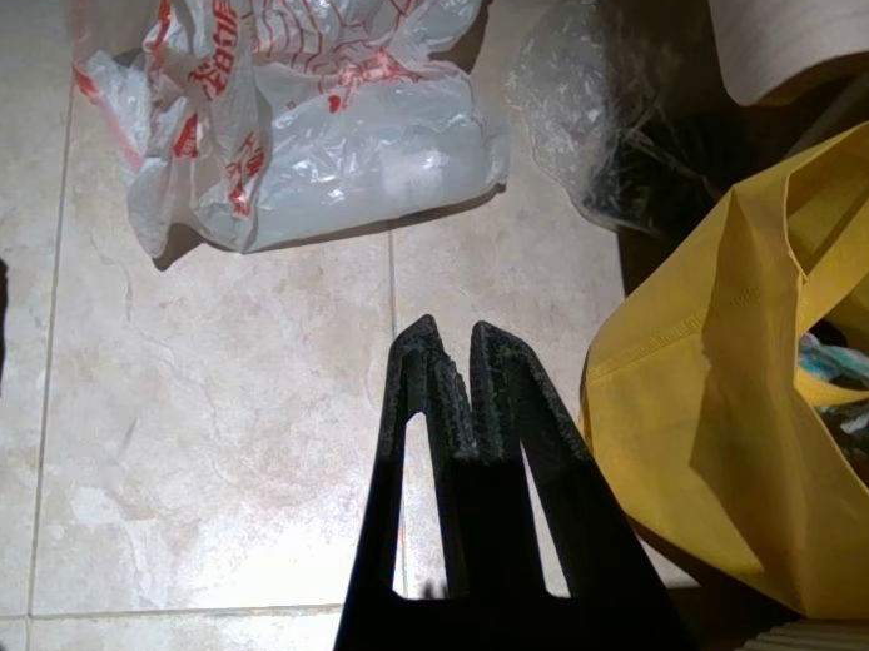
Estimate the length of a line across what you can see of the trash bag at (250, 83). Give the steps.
Real size ≈ 34.2 cm
Edges: (84, 93), (461, 72)
Size in pixels = √((461 − 84)² + (93 − 72)²) = 378 px
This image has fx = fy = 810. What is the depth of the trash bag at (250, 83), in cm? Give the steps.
Distance from the camera = focal length × real size / size in pixels = 810 × 34.2 / 378 = 73.3 cm
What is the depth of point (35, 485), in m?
0.679
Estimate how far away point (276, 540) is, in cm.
67.5
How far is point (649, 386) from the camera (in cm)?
60.8
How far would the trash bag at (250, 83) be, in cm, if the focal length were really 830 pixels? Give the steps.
Distance from the camera = focal length × real size / size in pixels = 830 × 34.2 / 378 = 75.1 cm
